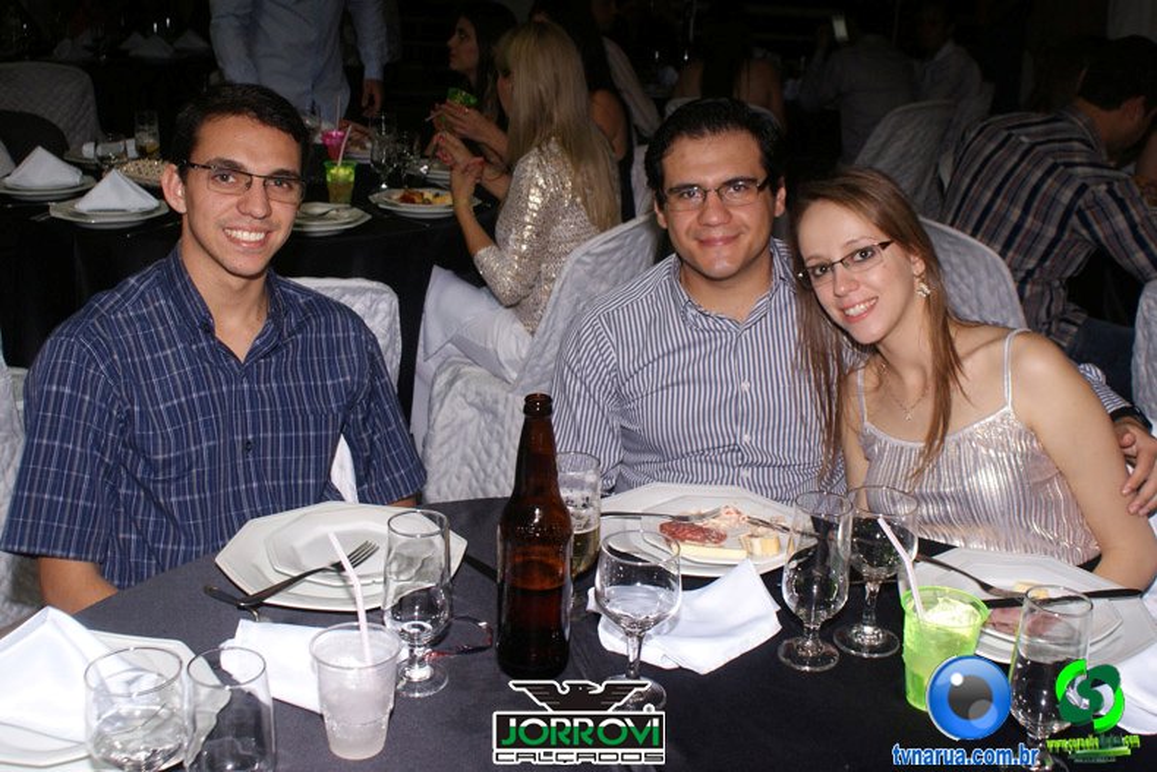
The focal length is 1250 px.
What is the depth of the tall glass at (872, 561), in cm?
131.9
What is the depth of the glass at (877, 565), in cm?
131.9
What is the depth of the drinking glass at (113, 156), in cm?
355.4
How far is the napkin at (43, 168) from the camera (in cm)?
344.9
